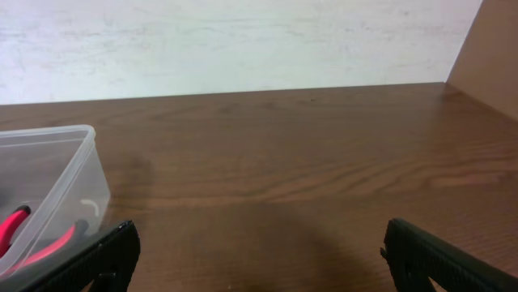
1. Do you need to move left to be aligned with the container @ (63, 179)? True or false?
true
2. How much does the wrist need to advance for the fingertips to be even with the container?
11.7 cm
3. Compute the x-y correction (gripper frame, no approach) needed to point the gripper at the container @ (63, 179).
left: 16.6 cm / down: 4.8 cm
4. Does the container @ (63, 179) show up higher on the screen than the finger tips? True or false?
true
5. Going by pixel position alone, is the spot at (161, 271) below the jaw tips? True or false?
true
